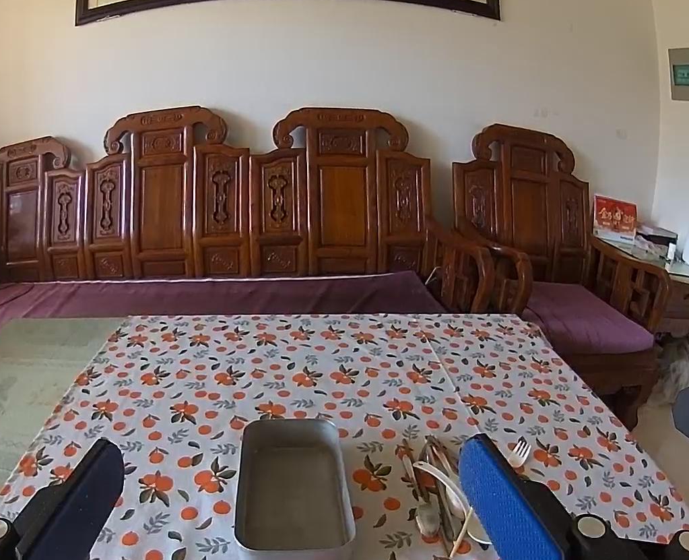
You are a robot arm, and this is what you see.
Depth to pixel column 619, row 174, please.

5.6 ft

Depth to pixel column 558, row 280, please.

5.6 ft

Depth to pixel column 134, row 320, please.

2.9 ft

